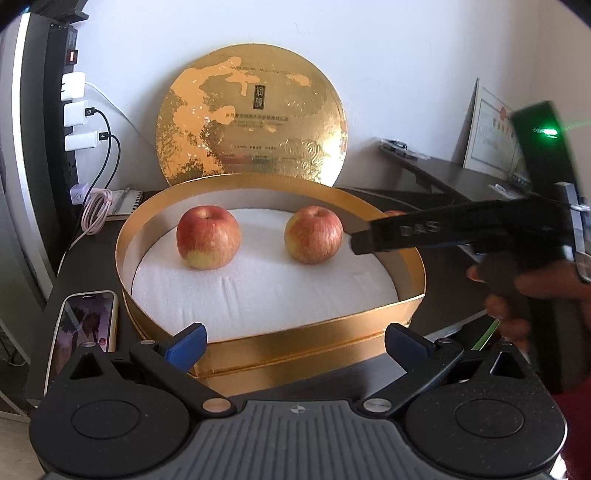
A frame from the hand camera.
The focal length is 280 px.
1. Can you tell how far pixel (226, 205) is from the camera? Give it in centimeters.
46.2
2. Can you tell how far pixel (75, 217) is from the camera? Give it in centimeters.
38.7
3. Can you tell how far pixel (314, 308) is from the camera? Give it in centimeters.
32.2
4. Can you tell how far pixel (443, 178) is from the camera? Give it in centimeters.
52.8
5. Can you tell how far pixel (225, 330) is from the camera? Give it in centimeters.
27.2
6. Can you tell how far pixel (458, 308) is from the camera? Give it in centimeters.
38.4
